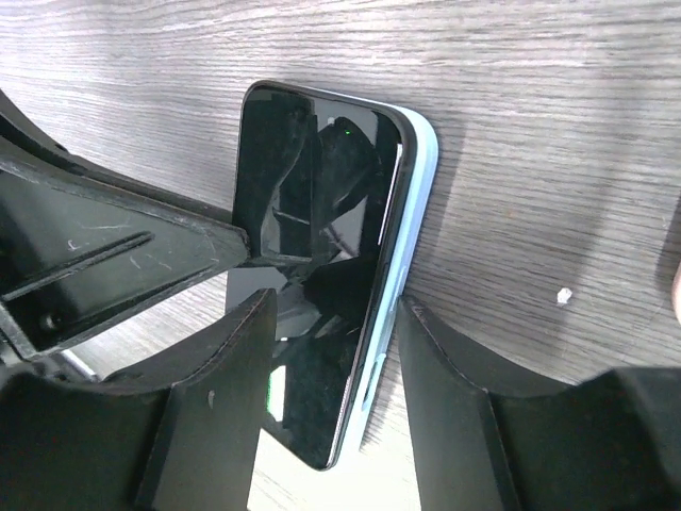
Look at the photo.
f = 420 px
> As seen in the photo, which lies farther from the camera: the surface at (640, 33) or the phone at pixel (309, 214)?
the phone at pixel (309, 214)
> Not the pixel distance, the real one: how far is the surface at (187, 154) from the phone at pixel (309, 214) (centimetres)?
10.0 centimetres
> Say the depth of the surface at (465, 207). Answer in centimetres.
13.0 centimetres
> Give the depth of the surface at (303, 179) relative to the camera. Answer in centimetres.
14.1 centimetres
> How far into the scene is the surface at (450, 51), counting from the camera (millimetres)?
123 millimetres
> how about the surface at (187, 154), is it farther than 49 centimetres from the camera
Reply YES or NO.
NO
